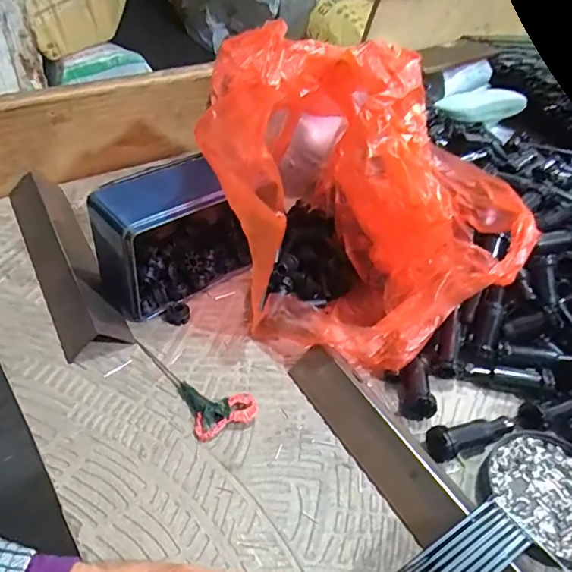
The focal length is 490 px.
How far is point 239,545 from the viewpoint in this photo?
0.947ft

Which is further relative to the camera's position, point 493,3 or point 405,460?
point 493,3

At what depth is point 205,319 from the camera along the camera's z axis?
1.362ft

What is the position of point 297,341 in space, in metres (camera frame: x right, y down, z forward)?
(0.010, 0.044, 0.396)

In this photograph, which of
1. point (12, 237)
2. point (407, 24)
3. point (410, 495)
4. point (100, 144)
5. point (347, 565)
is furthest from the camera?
point (407, 24)

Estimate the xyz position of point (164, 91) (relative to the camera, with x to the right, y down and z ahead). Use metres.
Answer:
(-0.136, -0.218, 0.549)

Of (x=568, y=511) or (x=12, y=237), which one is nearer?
(x=568, y=511)

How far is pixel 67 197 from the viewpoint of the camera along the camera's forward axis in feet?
1.73

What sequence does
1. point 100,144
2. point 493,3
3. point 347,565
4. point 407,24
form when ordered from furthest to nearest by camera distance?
point 493,3 > point 407,24 > point 100,144 > point 347,565

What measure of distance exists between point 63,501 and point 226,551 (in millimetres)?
103

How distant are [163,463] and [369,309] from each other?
8.63 inches

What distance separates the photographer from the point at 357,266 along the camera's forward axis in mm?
451

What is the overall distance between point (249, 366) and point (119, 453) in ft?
0.37

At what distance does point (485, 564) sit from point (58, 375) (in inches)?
11.99

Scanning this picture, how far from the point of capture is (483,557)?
27.2cm

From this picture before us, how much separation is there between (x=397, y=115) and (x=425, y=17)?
432 mm

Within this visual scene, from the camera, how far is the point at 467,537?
0.914ft

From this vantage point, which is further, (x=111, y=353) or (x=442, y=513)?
(x=111, y=353)

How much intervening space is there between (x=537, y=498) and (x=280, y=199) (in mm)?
297

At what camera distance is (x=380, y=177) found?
383mm

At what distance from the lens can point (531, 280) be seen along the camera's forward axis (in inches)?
16.88

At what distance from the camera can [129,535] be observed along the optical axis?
0.939ft

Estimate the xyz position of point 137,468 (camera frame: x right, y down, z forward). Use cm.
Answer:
(-9.5, 11.7, 31.4)
